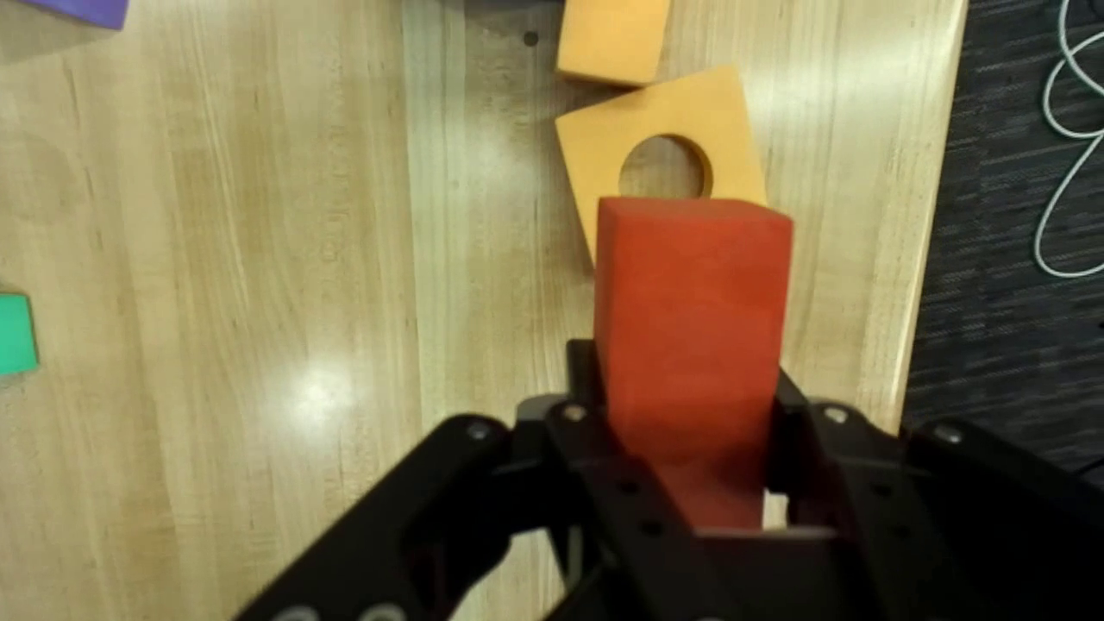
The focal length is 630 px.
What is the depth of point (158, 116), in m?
0.275
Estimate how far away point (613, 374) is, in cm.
13.5
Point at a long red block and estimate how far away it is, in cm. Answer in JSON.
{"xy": [692, 279], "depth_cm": 13.1}
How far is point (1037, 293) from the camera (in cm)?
131.7
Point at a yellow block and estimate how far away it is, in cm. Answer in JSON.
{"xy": [611, 33], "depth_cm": 22.7}
